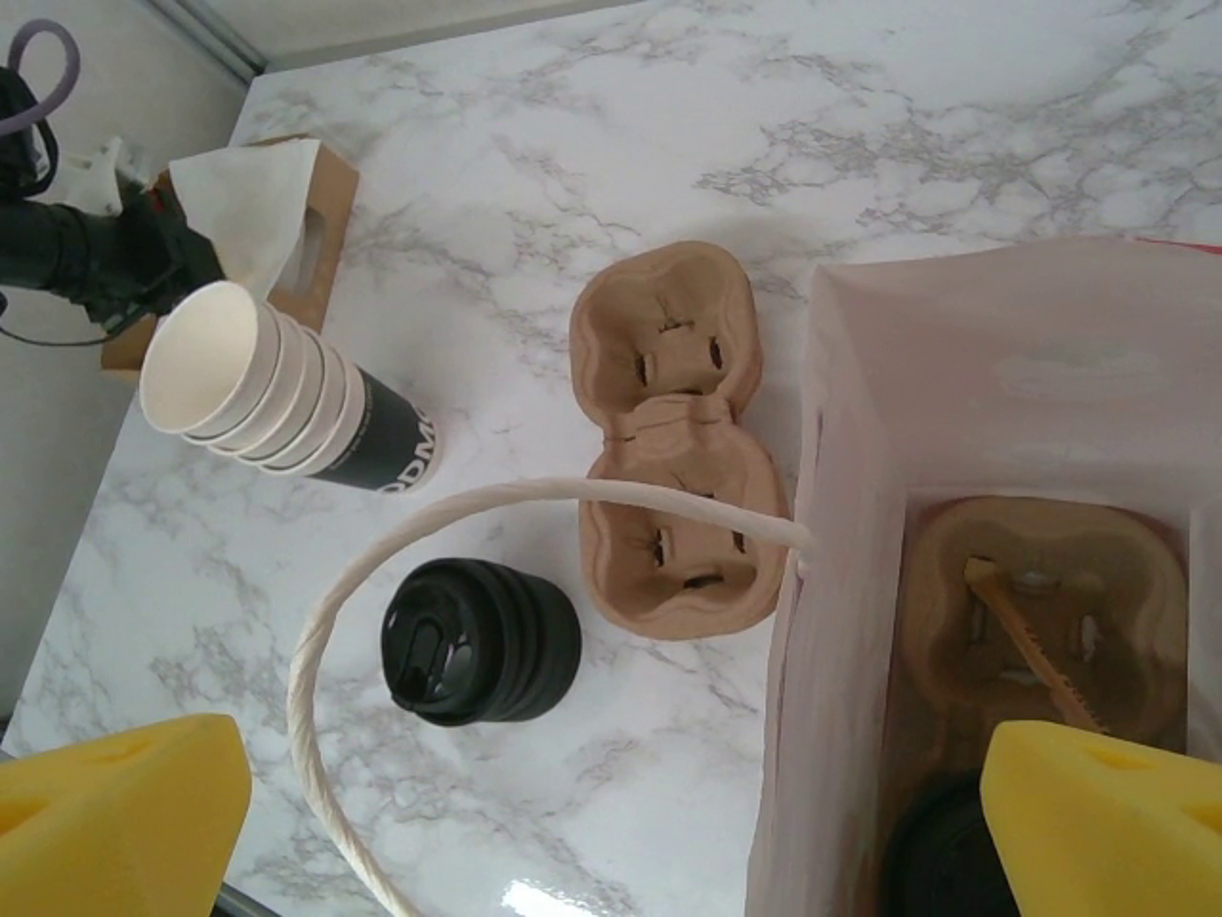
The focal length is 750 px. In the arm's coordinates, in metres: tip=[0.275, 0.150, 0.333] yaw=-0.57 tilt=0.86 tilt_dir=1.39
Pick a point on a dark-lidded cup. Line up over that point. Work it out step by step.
Dark-lidded cup: at (934, 862)
Where the gripper would land: (812, 747)
Error right in the picture ≈ 0.024 m
Error up in the picture ≈ -0.034 m
Picture right, in the arm's axes = (cos(yaw), sin(yaw)) = (cos(-0.57), sin(-0.57)) = (0.842, -0.540)
Picture up, in the arm's axes = (-sin(yaw), cos(yaw)) = (0.540, 0.842)
Move = error right · picture right + error up · picture up = 0.024 · (0.842, -0.540) + (-0.034) · (0.540, 0.842) = (0.002, -0.042) m
New position = tip + move = (0.275, 0.150) + (0.002, -0.042) = (0.277, 0.108) m
Length of the move = √(0.002² + (-0.042)²) = 0.042 m
Lined up to begin with (within 0.02 m)? 0.042 ≥ 0.02, so no
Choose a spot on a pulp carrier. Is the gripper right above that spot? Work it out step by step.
Pulp carrier: at (1070, 612)
Where the gripper would land: (812, 747)
Error right in the picture ≈ 0.090 m
Error up in the picture ≈ 0.058 m
Picture right, in the arm's axes = (cos(yaw), sin(yaw)) = (cos(-0.57), sin(-0.57)) = (0.842, -0.540)
Picture up, in the arm's axes = (-sin(yaw), cos(yaw)) = (0.540, 0.842)
Move = error right · picture right + error up · picture up = 0.090 · (0.842, -0.540) + 0.058 · (0.540, 0.842) = (0.107, 0.000) m
New position = tip + move = (0.275, 0.150) + (0.107, 0.000) = (0.382, 0.150) m
Length of the move = √(0.107² + 0.000²) = 0.107 m
Lined up (within 0.02 m)? 0.107 ≥ 0.02, so no
